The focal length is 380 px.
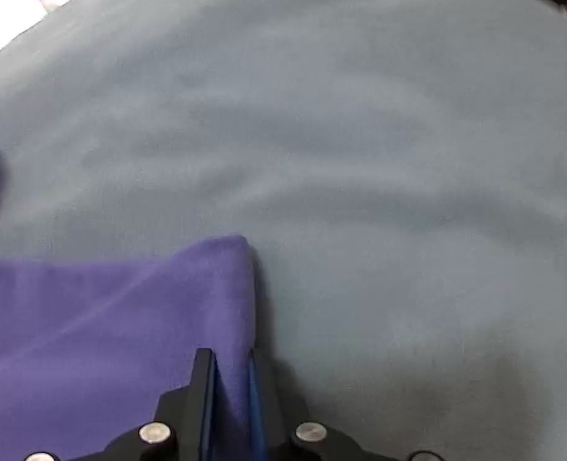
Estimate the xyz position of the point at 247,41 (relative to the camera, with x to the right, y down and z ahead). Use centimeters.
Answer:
(-2.5, -15.7, 28.3)

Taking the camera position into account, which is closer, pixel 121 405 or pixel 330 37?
pixel 121 405

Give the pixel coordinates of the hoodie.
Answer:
(32, 366)

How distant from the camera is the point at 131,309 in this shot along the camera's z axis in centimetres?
14.4

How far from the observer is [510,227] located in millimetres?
139

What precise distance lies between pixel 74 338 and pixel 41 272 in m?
0.06

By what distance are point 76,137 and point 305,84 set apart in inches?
7.28

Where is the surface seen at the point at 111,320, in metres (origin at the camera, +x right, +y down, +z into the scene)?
(-0.071, 0.037, 0.142)

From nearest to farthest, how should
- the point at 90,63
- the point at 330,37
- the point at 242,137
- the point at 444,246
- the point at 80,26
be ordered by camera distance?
the point at 444,246 < the point at 242,137 < the point at 330,37 < the point at 90,63 < the point at 80,26

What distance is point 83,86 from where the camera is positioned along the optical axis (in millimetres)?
324

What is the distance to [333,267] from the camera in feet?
0.49

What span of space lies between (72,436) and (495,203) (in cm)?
20.1

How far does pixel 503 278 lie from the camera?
0.421ft

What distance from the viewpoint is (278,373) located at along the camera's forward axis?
13.0 centimetres

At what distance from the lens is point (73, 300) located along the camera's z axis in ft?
0.53

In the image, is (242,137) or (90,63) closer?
(242,137)

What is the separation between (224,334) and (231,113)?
0.15 meters

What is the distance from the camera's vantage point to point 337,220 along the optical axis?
163 mm
